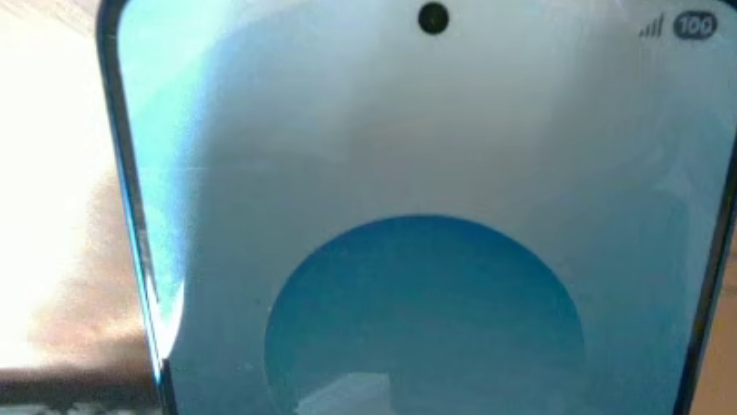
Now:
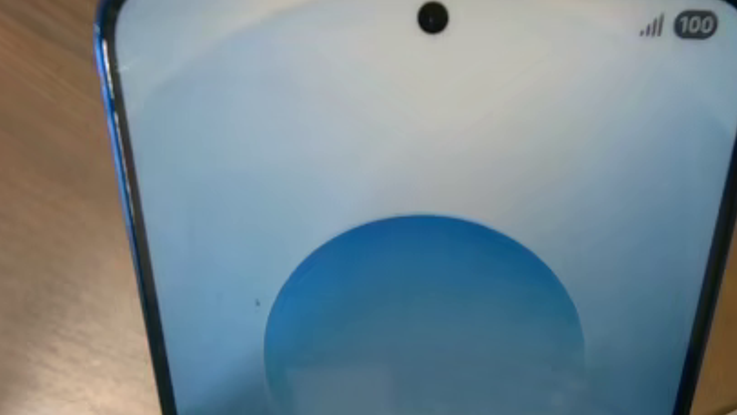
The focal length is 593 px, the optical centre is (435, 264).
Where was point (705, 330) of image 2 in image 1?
on the gripper
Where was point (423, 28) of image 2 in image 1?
moved
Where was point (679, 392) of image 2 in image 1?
on the gripper
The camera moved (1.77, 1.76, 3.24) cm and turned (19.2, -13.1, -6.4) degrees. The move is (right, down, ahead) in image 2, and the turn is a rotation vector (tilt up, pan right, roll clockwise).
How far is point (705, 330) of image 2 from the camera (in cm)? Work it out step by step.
Match in image 1: it moves with the camera, so can't triangulate
Estimated depth ≈ 7.9 cm
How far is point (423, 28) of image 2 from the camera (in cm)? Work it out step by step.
Match in image 1: it moved, so can't triangulate
Estimated depth ≈ 6.5 cm
